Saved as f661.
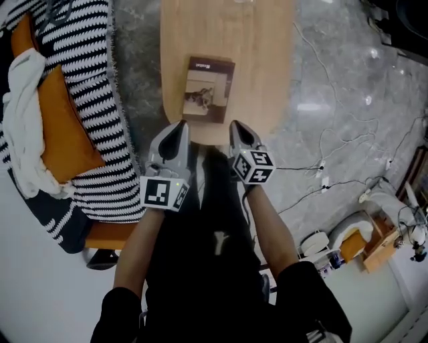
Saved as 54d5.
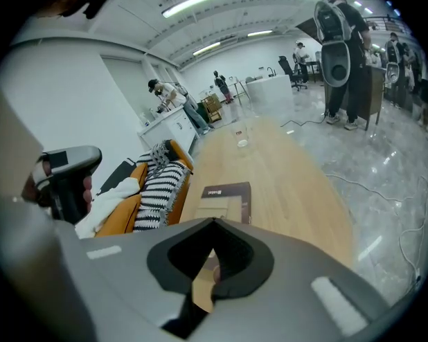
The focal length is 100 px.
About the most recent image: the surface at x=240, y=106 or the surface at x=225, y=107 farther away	The surface at x=225, y=107.
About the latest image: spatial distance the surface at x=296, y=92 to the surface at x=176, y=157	3.32 m.
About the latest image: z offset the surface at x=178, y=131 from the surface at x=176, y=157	0.52 m.
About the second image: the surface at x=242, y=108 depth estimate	2.54 m.
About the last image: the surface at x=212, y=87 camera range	3.84 m.
